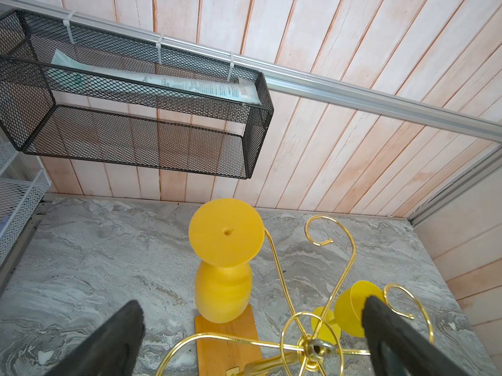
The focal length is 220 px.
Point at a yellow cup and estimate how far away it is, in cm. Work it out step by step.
Position in the image: (350, 303)
Endpoints: (344, 330), (369, 282)
Size in the image = √((369 - 344)² + (330 - 282)²) = 54 px
Real size ≈ 9.5 cm
Distance = focal length × real size / size in the image = 220 × 9.5 / 54 = 38.7 cm
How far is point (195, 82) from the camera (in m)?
0.307
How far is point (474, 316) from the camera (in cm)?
65.6
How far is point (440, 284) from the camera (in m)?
0.679
